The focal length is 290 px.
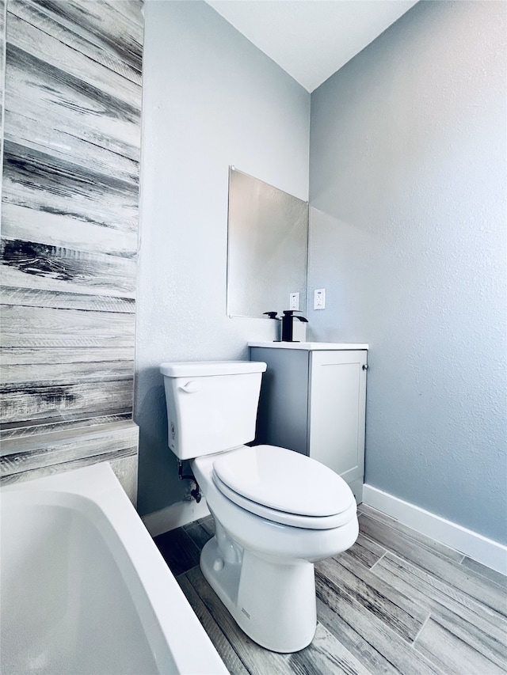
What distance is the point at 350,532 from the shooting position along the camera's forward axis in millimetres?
779

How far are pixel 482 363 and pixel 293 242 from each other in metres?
1.15

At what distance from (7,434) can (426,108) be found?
2.13 metres

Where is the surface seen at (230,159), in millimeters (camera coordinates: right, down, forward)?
(-120, -912, 1502)

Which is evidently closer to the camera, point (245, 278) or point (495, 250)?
point (495, 250)

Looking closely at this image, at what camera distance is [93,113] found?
1089 millimetres

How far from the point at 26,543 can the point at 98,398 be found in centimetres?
48

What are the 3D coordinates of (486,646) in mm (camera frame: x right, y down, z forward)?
(673, 894, 850)

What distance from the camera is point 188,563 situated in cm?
112

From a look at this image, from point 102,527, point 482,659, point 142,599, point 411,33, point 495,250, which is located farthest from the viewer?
point 411,33

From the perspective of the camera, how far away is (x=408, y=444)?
1.39 m

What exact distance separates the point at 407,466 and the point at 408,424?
20cm

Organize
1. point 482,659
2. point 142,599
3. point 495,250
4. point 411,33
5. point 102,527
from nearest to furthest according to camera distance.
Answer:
point 142,599
point 102,527
point 482,659
point 495,250
point 411,33

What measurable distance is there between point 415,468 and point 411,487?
100 millimetres

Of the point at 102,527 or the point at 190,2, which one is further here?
the point at 190,2

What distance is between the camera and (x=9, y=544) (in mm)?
714

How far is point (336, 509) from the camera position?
769 millimetres

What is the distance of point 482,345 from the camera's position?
3.87ft

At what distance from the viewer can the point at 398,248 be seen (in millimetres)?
1440

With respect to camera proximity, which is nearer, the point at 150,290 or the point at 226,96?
the point at 150,290

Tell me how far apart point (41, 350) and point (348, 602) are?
133cm

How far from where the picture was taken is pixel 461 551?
1.21 m

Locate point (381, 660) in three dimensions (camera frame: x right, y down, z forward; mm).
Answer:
(350, 883, 802)
